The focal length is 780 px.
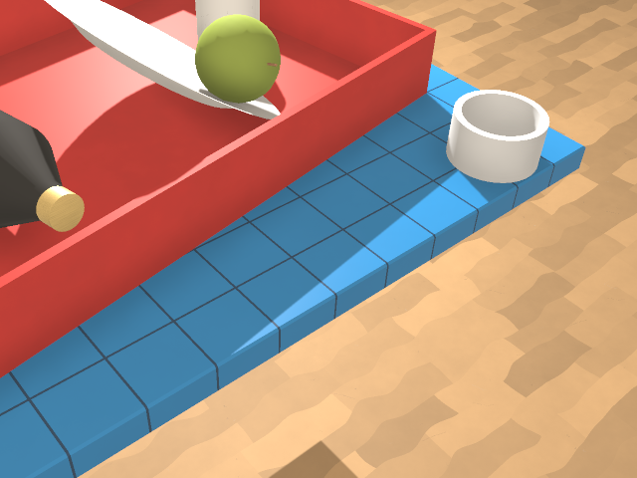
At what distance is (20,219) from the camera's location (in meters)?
0.59

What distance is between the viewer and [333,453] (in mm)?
1221

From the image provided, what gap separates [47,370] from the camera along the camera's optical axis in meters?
0.55

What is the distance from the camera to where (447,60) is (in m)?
2.20

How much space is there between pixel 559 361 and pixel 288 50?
0.79m

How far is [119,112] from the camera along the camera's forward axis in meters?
0.80

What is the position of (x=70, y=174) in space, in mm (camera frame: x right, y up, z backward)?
(-228, 59, -721)

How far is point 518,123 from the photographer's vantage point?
0.79 metres

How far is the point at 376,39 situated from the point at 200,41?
0.22 m

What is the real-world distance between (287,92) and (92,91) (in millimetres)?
207

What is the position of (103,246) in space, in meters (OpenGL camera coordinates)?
(-0.156, -0.005, -0.568)

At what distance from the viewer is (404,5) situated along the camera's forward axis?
2462mm

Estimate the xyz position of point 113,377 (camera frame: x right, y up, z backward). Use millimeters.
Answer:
(-144, -98, -552)

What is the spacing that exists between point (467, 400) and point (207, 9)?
0.79 meters

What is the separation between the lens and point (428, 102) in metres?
0.85

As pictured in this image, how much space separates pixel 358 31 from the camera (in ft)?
2.88

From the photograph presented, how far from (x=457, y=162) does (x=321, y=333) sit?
70.6cm

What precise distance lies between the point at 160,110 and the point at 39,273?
1.057ft
